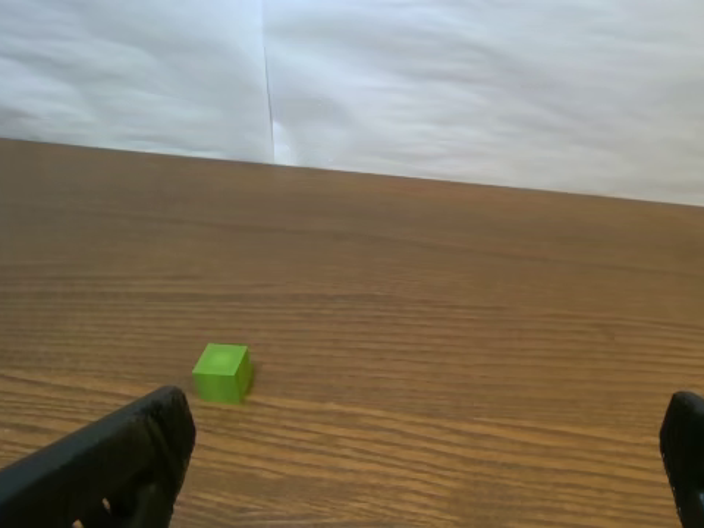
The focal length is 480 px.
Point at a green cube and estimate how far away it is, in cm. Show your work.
Location: (223, 371)
Edge pixels: (194, 371), (251, 375)
Apparent size = √((251 − 194)² + (375 − 371)²) = 57 px
Real size ≈ 3.4 cm
Distance = focal length × real size / apparent size = 480 × 3.4 / 57 = 28.6 cm
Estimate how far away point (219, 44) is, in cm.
56.3
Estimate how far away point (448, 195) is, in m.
0.60
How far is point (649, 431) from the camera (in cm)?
31.4
